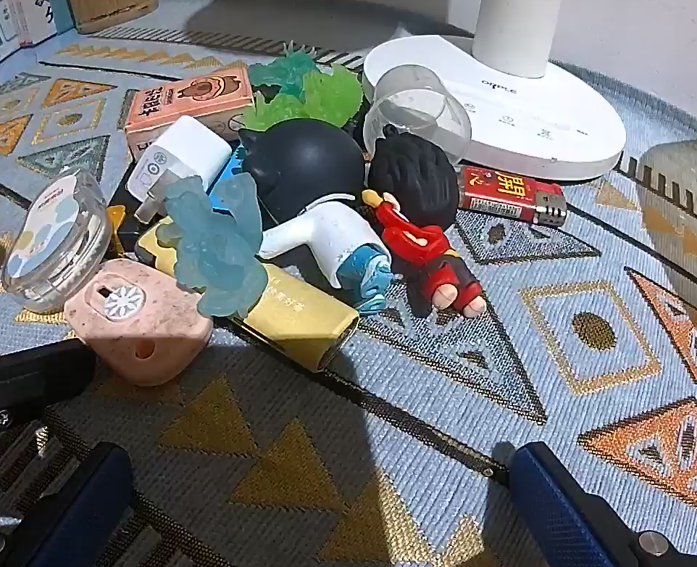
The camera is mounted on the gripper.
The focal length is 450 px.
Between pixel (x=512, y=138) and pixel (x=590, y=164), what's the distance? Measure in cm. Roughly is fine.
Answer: 4 cm
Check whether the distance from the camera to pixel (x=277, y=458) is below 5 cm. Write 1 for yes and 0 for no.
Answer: 0
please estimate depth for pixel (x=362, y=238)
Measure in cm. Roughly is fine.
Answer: 13 cm
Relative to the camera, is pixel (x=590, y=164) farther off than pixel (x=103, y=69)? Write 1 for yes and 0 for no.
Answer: 0
